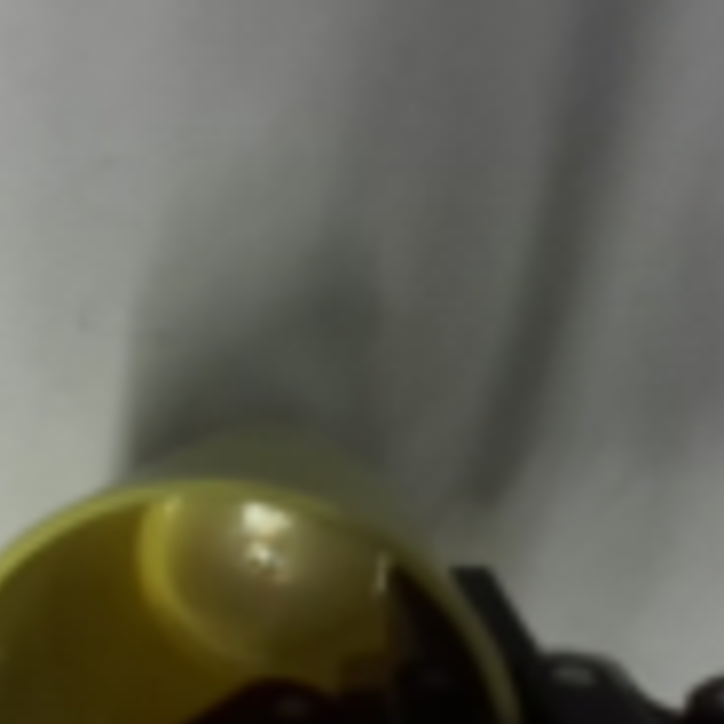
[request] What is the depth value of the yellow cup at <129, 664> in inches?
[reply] About 6.8 in.
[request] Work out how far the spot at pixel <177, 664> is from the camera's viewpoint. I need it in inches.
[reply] About 7.2 in.
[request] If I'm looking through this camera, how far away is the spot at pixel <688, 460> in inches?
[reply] About 7.9 in.
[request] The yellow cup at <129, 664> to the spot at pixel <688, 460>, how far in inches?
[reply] About 4.7 in.
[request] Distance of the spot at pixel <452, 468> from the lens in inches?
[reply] About 7.8 in.
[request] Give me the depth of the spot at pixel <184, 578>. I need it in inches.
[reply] About 7.4 in.
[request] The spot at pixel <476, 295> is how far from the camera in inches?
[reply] About 7.6 in.
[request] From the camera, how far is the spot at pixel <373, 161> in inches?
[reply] About 7.4 in.
